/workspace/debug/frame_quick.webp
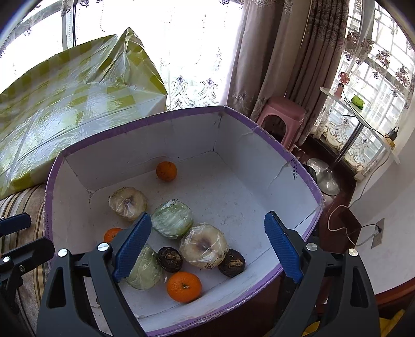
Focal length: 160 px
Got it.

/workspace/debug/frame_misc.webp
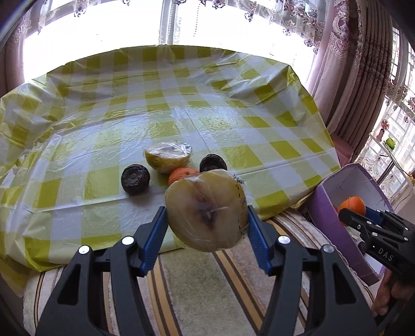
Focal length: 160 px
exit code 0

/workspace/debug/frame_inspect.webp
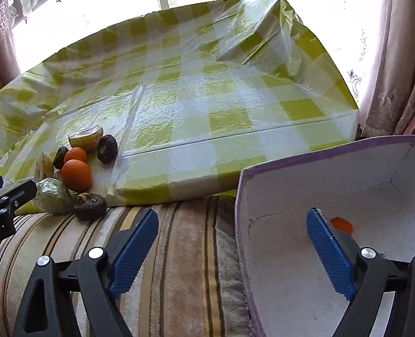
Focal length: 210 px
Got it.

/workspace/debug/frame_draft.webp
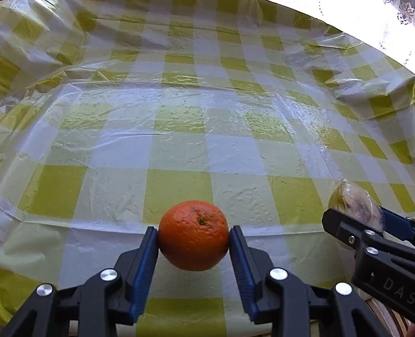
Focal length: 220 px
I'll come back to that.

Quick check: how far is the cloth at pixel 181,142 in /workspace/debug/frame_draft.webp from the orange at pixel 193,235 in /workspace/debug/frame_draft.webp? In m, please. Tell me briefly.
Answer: About 0.136m, straight-line.
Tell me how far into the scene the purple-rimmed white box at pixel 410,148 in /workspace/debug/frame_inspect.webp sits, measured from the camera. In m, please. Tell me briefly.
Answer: Close to 0.211m.
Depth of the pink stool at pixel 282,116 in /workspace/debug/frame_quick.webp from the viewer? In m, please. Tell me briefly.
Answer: Looks like 0.942m.
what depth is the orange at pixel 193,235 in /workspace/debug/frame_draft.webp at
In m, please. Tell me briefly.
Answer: Close to 0.106m.
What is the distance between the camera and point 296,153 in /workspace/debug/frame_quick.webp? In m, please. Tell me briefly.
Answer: About 1.374m from the camera.
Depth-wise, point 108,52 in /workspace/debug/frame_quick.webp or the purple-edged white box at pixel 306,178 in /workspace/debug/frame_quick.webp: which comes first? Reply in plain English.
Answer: The purple-edged white box at pixel 306,178 in /workspace/debug/frame_quick.webp, by the look of it.
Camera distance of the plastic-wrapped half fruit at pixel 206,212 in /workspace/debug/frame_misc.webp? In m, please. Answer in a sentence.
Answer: That's 0.101m.
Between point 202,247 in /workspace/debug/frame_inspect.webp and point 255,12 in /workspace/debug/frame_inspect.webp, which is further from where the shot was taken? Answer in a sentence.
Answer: Point 255,12 in /workspace/debug/frame_inspect.webp lies farther out.
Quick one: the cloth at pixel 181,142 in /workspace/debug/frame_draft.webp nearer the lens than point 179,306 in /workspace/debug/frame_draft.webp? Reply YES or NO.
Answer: NO.
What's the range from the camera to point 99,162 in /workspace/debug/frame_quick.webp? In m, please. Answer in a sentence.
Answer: I'd estimate 0.217m.
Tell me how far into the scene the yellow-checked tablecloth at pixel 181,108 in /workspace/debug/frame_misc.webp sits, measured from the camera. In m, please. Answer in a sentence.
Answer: The yellow-checked tablecloth at pixel 181,108 in /workspace/debug/frame_misc.webp sits about 0.373m away.
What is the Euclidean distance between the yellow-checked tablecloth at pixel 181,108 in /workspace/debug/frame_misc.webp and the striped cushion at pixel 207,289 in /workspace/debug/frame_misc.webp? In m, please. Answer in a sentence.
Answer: It's about 0.373m.
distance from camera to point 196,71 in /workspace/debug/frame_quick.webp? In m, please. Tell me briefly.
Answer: Approximately 0.878m.
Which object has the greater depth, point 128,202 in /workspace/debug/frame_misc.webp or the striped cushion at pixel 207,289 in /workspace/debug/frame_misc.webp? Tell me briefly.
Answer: Point 128,202 in /workspace/debug/frame_misc.webp.
